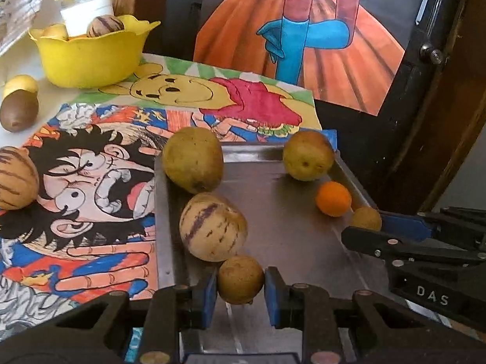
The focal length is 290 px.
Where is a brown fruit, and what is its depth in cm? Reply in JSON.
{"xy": [19, 110], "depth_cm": 26.5}
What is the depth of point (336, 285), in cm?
21.0
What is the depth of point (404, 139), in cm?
87.3
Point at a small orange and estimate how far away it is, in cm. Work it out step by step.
Position in the image: (332, 196)
Endpoints: (327, 215), (340, 184)
Size in the image = √((340 − 327)² + (215 − 184)²) = 34 px
Real size ≈ 3.1 cm
Depth = focal length × real size ÷ size in the image = 290 × 3.1 ÷ 34 = 26.4 cm
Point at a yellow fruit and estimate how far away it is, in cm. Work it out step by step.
Position in the image: (308, 152)
Endpoints: (284, 167), (329, 143)
Size in the image = √((329 − 284)² + (167 − 143)²) = 51 px
Real size ≈ 5.1 cm
Depth = focal length × real size ÷ size in the image = 290 × 5.1 ÷ 51 = 29.0 cm
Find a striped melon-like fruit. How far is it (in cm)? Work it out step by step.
Position in the image: (213, 228)
Endpoints: (182, 213), (243, 244)
Size in the image = √((243 − 182)² + (244 − 213)²) = 68 px
Real size ≈ 4.6 cm
Depth = focal length × real size ÷ size in the image = 290 × 4.6 ÷ 68 = 19.6 cm
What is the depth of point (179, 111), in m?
0.346
